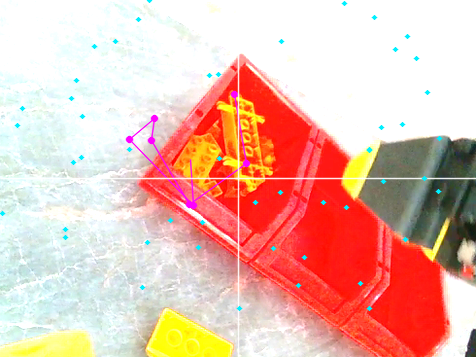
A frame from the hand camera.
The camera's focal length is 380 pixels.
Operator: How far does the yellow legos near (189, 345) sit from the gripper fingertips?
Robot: 0.214 m
